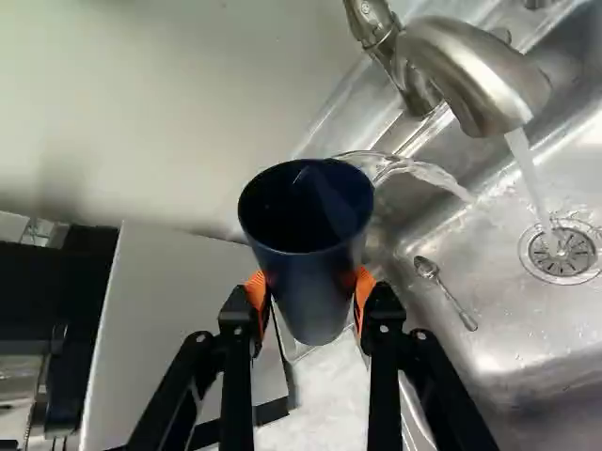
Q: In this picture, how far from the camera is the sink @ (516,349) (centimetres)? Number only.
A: 38.1
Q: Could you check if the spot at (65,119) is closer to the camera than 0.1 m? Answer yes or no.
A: No
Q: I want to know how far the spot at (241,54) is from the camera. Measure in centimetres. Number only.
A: 33.4
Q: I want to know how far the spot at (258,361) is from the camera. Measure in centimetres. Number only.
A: 42.1
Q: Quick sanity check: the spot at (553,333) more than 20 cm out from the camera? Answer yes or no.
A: Yes
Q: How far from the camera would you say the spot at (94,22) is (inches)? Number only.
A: 10.3
